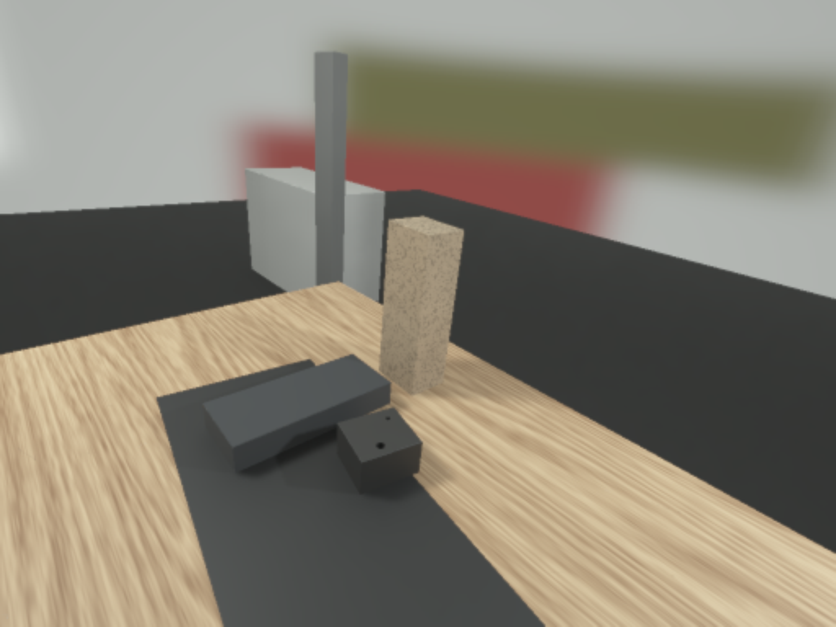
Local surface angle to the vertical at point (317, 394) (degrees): 90
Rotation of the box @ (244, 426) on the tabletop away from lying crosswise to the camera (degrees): 42
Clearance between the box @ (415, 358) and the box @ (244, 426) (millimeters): 36
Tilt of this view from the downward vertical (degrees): 65
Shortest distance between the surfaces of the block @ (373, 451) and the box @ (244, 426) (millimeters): 35
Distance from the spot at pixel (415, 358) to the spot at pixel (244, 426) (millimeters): 217
